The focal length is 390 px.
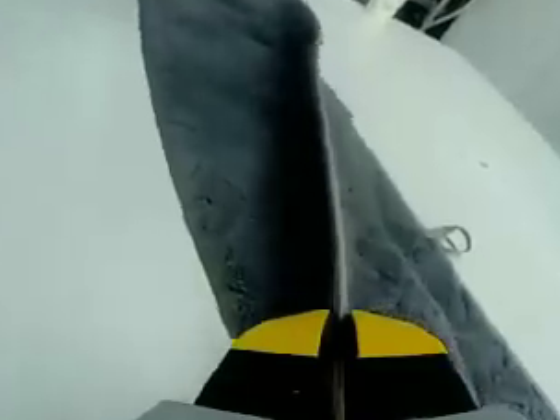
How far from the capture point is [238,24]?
30.4 cm

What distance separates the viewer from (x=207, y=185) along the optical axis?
195 mm

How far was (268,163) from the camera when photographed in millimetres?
215

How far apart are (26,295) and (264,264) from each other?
10.2cm

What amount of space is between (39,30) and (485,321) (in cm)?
34.3

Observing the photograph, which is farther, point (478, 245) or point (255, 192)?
point (478, 245)

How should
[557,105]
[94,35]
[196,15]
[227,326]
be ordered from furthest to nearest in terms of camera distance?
[557,105] → [196,15] → [94,35] → [227,326]

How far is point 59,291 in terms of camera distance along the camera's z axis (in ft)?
0.415

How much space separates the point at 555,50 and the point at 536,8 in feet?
1.049

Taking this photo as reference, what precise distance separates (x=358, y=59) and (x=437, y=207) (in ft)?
0.777

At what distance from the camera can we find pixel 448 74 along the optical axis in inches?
26.25

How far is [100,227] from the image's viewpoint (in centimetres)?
15.2

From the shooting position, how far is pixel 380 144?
32.2cm

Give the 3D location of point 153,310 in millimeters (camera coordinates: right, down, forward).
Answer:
(-49, 40, 143)

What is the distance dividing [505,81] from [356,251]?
262.8cm

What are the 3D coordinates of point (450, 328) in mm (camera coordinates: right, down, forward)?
(94, 72, 203)

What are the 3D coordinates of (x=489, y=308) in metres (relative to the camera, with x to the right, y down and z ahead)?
(0.143, 0.076, 0.243)

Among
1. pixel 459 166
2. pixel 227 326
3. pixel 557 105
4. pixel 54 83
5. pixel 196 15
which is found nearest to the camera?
pixel 227 326

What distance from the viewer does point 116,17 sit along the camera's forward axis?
0.251m

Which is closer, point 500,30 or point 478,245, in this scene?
point 478,245

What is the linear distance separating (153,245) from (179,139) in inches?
2.80

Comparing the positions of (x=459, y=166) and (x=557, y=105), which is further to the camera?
(x=557, y=105)

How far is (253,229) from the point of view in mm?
185
